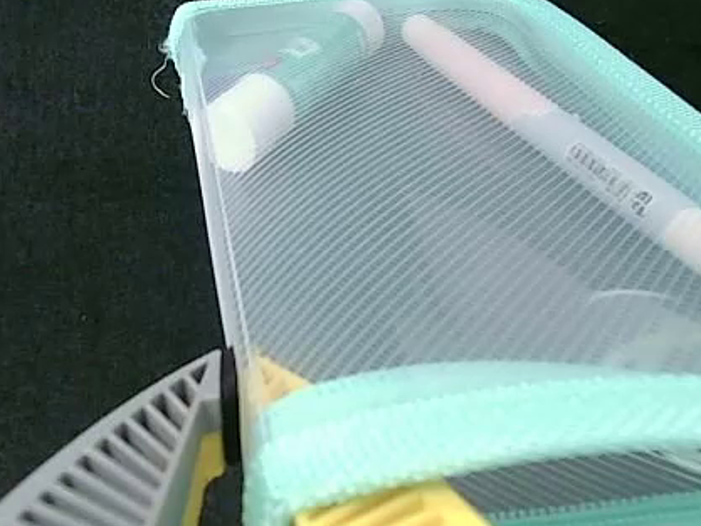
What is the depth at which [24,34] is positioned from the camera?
0.279 meters

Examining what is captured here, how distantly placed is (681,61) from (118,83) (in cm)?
21.2

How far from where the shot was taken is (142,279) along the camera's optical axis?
10.25 inches

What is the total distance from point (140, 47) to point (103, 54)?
0.55 inches

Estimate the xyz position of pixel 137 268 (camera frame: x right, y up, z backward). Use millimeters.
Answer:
(-75, -2, -261)

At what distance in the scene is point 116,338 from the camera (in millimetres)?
255

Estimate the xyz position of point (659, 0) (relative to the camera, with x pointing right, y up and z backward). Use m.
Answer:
(0.118, 0.101, -0.304)

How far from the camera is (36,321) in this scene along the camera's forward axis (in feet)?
0.833

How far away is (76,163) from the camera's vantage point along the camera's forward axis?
0.882 ft

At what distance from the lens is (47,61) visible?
27.7cm

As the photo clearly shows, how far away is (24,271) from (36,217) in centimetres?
2.0

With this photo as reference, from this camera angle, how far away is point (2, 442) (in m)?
0.244

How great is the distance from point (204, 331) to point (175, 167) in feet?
0.202

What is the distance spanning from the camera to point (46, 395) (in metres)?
0.249

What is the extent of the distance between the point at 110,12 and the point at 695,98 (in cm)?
22.2

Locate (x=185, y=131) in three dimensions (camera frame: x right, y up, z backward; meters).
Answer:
(-0.060, 0.048, -0.275)

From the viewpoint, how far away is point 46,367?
25.1 cm

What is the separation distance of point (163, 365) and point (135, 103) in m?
0.098
